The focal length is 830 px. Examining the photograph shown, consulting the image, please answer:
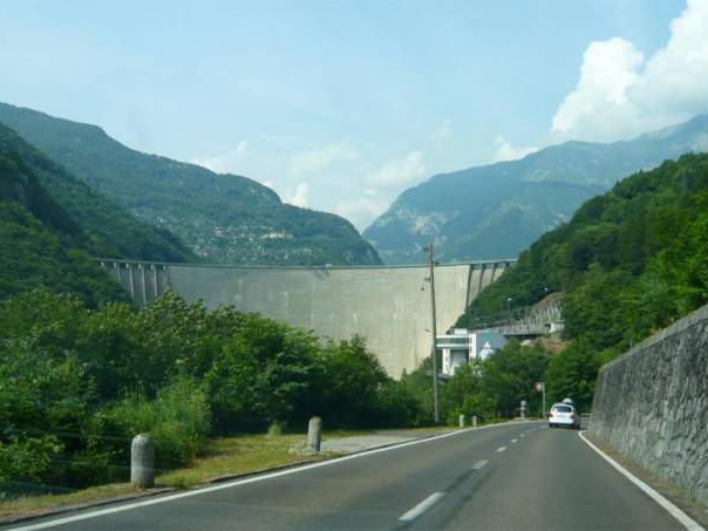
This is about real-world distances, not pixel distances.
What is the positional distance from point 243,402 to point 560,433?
13167mm

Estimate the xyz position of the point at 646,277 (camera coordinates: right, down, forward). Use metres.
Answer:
(20.99, 0.84, 59.59)

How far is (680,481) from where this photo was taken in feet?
33.2

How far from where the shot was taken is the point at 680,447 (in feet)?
34.2

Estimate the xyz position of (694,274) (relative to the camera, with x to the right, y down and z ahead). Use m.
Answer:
(16.20, 0.45, 39.46)

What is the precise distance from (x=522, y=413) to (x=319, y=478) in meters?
68.5

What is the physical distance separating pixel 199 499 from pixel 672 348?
23.4ft

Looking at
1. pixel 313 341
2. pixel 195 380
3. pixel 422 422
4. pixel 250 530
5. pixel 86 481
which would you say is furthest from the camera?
pixel 422 422

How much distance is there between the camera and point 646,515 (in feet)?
26.4

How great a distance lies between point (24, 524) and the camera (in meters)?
6.97

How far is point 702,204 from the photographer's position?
49.4m

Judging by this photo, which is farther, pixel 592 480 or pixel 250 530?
pixel 592 480

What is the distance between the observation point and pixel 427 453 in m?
17.7

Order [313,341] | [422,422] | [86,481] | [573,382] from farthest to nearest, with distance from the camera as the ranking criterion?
[573,382], [422,422], [313,341], [86,481]

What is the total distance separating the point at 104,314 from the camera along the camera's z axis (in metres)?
24.0

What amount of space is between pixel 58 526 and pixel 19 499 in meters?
2.46

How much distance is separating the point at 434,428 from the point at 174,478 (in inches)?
1001

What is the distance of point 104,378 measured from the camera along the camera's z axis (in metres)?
21.0

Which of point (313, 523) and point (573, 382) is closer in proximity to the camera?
point (313, 523)

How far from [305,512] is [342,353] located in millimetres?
25748

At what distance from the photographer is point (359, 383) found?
110ft

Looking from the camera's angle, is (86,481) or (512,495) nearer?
(512,495)

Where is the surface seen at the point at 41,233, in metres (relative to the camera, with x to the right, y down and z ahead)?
(-29.46, -2.98, 79.11)
